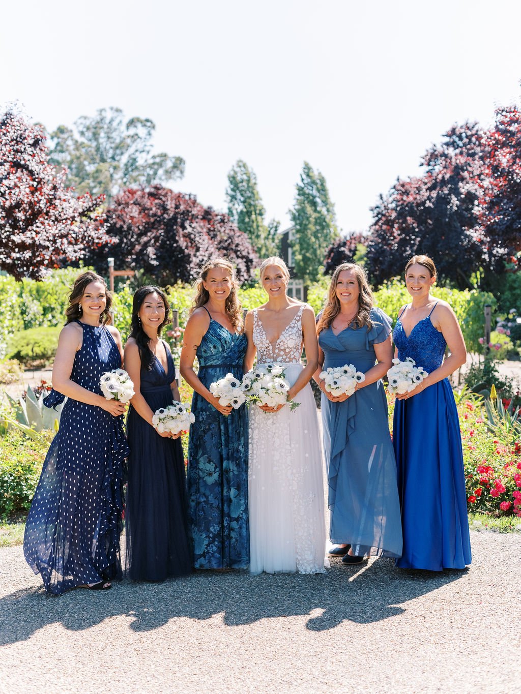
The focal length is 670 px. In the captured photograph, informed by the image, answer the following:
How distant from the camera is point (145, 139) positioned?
211 ft

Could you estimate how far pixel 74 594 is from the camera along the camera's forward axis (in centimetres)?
448

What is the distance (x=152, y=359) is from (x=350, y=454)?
157cm

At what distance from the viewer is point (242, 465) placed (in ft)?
16.2

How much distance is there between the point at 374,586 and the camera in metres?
4.47

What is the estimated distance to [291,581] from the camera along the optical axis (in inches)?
181

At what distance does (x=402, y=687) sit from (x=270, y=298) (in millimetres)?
2772

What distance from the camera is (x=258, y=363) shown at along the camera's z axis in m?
4.90

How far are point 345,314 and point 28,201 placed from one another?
292 inches

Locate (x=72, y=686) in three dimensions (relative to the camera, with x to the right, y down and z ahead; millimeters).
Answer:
(-930, 1682, 3326)

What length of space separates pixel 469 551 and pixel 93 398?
2.83 meters

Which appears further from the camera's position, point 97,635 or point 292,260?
point 292,260

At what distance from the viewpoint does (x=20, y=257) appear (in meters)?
10.8

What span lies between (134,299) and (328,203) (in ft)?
141

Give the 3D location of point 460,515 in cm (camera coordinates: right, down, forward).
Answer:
(140, 118, 471)

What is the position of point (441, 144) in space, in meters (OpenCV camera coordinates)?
(6.31, -7.05, 23.39)

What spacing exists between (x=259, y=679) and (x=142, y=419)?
80.2 inches

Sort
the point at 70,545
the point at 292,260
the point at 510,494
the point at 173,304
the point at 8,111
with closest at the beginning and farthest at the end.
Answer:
the point at 70,545 → the point at 510,494 → the point at 8,111 → the point at 173,304 → the point at 292,260

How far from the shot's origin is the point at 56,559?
453 centimetres

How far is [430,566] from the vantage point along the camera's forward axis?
4605 millimetres

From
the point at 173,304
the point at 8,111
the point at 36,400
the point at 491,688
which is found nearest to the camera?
the point at 491,688

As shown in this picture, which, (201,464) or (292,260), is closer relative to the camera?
(201,464)

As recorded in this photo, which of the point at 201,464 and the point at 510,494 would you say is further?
the point at 510,494
